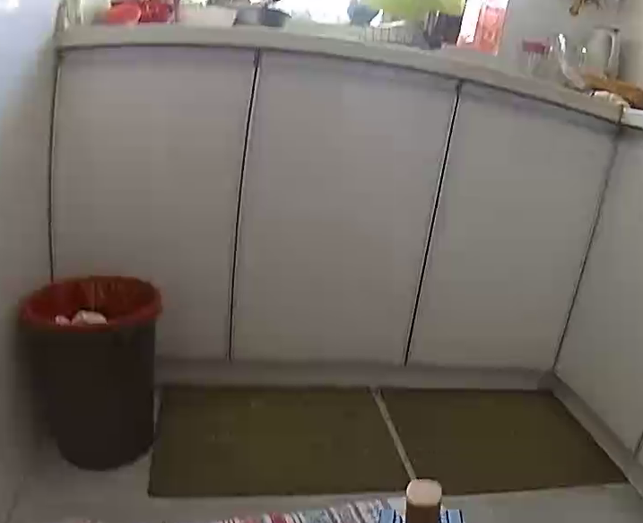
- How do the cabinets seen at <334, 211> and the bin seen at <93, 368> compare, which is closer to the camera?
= bin
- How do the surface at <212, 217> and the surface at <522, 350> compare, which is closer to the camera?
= surface at <212, 217>
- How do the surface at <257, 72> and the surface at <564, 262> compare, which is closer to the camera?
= surface at <257, 72>
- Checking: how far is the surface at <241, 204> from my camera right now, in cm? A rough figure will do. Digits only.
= 109
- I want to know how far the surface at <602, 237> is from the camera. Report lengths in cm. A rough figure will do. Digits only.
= 116
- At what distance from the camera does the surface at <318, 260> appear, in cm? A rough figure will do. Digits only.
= 114
